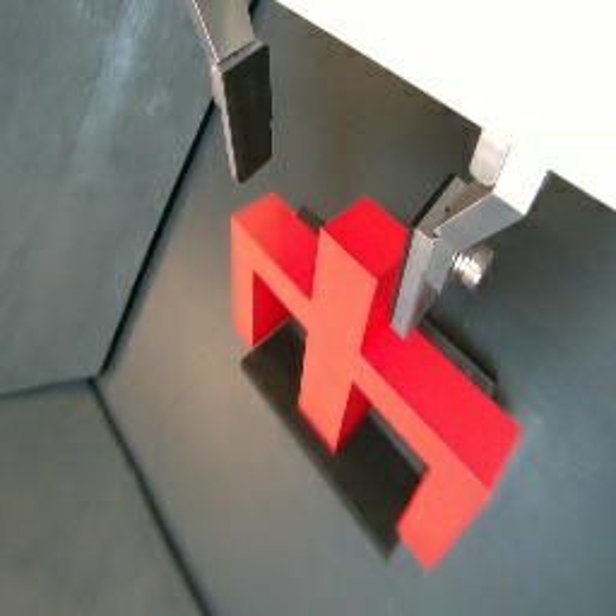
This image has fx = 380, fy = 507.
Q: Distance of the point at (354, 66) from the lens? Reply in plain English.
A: Approximately 25.4 cm.
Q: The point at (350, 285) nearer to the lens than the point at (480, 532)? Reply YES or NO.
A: YES.
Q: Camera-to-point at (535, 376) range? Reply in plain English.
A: About 19.3 cm.
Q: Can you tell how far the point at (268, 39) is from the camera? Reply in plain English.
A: 29.2 cm from the camera.
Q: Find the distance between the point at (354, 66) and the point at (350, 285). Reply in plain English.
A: 15.6 cm
